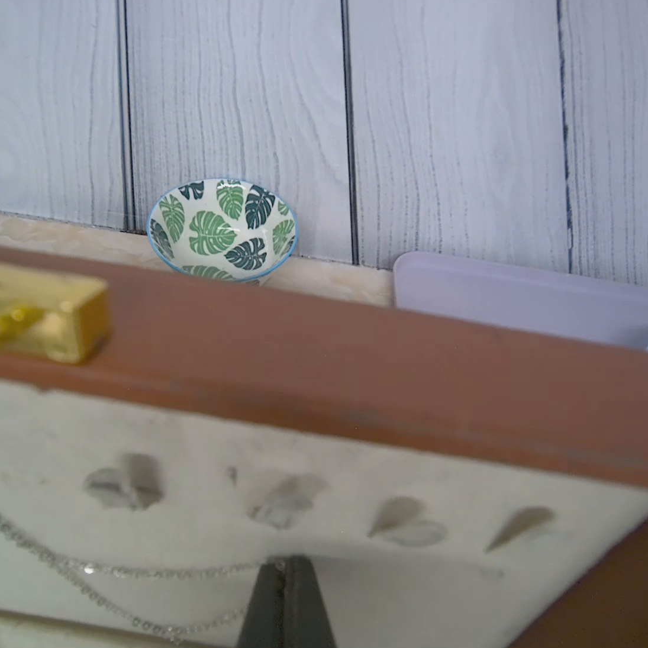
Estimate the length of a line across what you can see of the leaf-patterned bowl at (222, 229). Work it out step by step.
Real size ≈ 12.1 cm
Edges: (149, 217), (296, 239)
Size in the image = √((296 - 149)² + (239 - 217)²) = 149 px
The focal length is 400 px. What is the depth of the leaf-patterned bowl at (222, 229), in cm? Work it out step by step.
Depth = focal length · real size / size in the image = 400 · 12.1 / 149 = 32.5 cm
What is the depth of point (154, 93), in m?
0.316
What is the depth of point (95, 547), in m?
0.091
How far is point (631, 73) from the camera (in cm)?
29.5
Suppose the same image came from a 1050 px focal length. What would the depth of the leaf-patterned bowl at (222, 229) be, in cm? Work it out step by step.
Depth = focal length · real size / size in the image = 1050 · 12.1 / 149 = 85.3 cm
